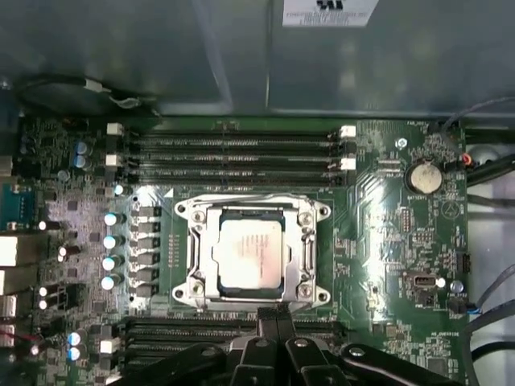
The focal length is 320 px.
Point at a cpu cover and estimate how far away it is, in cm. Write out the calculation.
Location: (203, 248)
Edge pixels: (187, 252), (316, 252)
Size in pixels = 316 - 187 = 129 px
True size ≈ 8.3 cm
Depth = focal length · true size / size in pixels = 320 · 8.3 / 129 = 20.6 cm
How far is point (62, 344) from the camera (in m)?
0.209
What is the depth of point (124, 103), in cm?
19.8
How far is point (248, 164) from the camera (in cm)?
21.2
